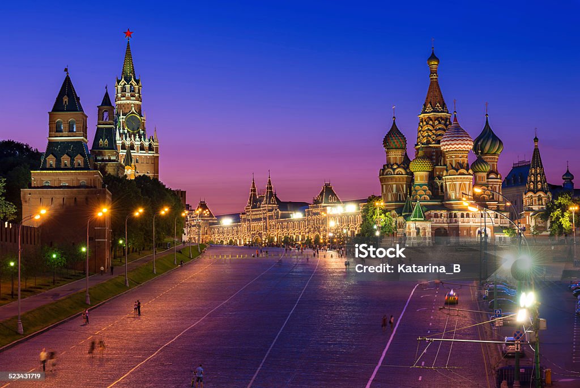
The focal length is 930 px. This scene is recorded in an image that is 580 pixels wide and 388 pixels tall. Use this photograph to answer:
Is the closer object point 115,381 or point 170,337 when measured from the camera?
point 115,381

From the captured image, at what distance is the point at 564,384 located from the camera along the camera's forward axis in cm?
4306

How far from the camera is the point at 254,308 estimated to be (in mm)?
74875

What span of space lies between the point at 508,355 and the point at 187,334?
69.6ft

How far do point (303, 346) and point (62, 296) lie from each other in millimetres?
28367

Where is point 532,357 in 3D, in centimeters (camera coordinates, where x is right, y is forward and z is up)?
(1325, 5075, -894)

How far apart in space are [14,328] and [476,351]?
29.3 metres

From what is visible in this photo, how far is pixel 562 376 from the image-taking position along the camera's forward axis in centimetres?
4512

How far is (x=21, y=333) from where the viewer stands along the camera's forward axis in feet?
194

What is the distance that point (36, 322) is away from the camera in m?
64.1

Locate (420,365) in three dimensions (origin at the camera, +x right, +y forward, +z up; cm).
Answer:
(696, 4944, -913)

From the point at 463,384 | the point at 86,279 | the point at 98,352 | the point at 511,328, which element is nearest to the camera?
the point at 463,384

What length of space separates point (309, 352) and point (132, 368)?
35.3 ft

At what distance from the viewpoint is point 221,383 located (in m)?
44.2

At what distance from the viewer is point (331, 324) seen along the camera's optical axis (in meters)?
65.9

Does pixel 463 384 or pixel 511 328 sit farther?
pixel 511 328

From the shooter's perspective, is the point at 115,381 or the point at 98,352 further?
the point at 98,352

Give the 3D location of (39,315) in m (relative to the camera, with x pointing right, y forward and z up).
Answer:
(-17.80, 65.88, -8.63)

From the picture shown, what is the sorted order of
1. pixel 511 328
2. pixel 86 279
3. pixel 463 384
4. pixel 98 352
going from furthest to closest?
pixel 86 279 > pixel 511 328 > pixel 98 352 > pixel 463 384

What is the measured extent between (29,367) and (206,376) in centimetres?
1005

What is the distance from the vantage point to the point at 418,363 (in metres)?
50.0

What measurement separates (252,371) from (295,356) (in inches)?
206

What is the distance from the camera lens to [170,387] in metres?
43.4
